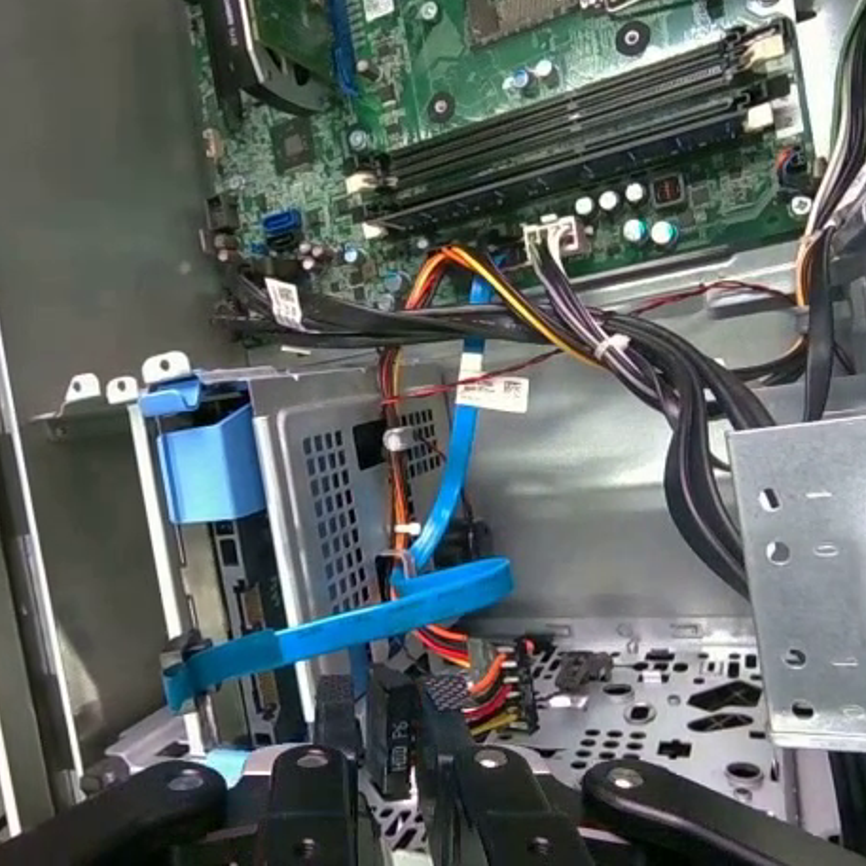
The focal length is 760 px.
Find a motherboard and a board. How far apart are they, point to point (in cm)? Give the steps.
Motherboard: at (400, 107), depth ≈ 31.8 cm
Board: at (277, 160), depth ≈ 34.9 cm
Difference across the image ≈ 5.6 cm
Depth difference = 34.9 − 31.8 = 3.1 cm
Total distance = √(difference across the image² + depth difference²) = √(5.6² + 3.1²) = 6.4 cm
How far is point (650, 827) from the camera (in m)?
0.10
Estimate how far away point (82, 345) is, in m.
0.27
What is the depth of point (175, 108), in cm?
35.2
